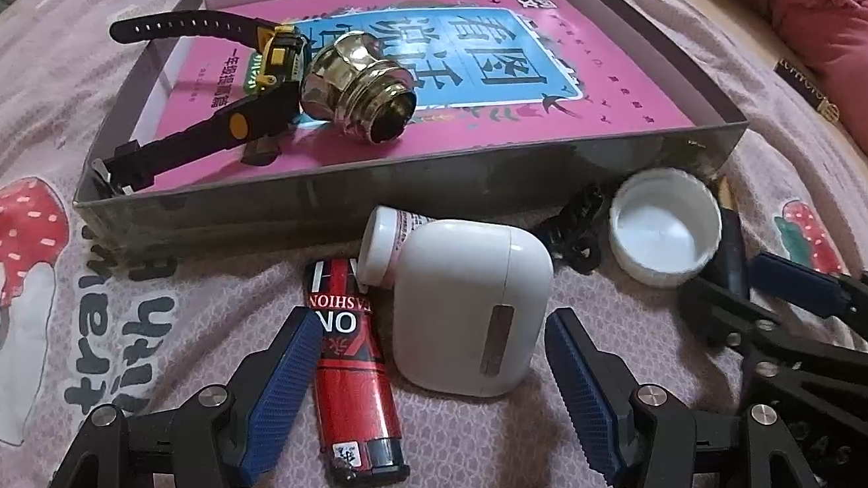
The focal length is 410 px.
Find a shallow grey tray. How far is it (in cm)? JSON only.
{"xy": [378, 191], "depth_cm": 13.3}
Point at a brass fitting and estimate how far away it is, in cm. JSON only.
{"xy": [358, 92], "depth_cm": 14.4}
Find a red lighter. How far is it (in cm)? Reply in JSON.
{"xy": [352, 363], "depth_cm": 11.9}
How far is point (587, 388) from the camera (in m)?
0.082
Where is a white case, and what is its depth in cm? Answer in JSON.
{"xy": [470, 297], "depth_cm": 10.5}
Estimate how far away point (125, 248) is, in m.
0.124
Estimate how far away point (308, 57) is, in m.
0.164
